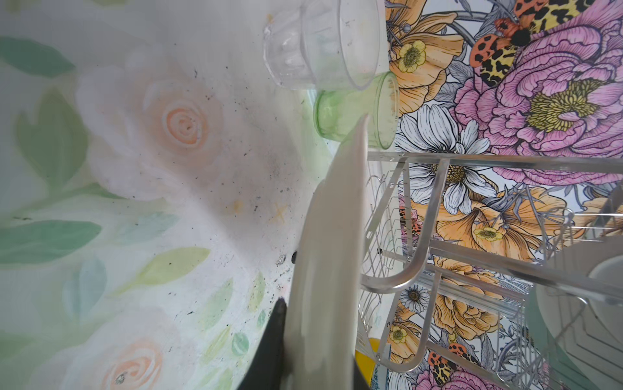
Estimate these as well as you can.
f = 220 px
Q: How much distance separates the camera from the point at 559,182? Measure in centimetres.
A: 48.7
Q: Please estimate how far the point at 559,182 lies from the point at 160,171. Measure in centimetres.
A: 75.1
Q: Tell me the distance from the viewpoint to the point at 419,326. Measure in centimetres.
A: 85.7
Q: What's the distance to the point at 250,212 from the camera position? Measure in centimetres.
A: 22.9
Q: Where along the depth axis is the point at 330,32, counting from the camera? Measure in centimetres.
A: 17.6
Q: closer one? the point at 188,81 / the point at 540,258
A: point at 188,81
